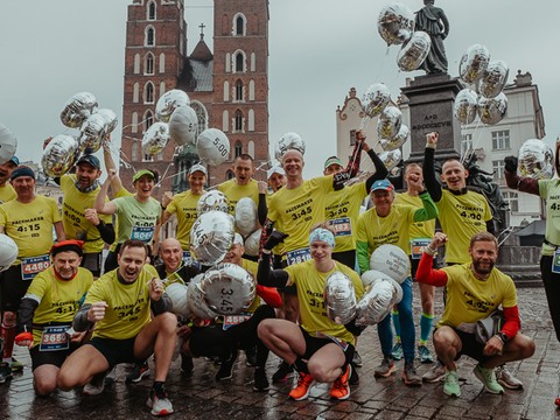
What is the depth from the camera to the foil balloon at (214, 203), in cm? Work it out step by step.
Opposite edges: (196, 206), (229, 206)
Physical size parallel to the image plane ≈ 34.3 cm
Apparent size = 229 − 196 = 33 px
Focal length ≈ 550 px
Depth = focal length × physical size ÷ apparent size = 550 × 34.3 ÷ 33 = 571.7 cm
